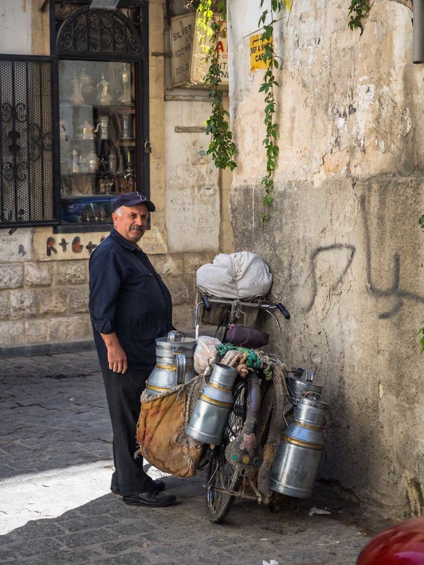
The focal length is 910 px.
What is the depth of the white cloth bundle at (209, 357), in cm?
536.7
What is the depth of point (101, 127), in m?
11.52
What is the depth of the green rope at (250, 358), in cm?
531.6
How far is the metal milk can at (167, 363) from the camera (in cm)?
539.5
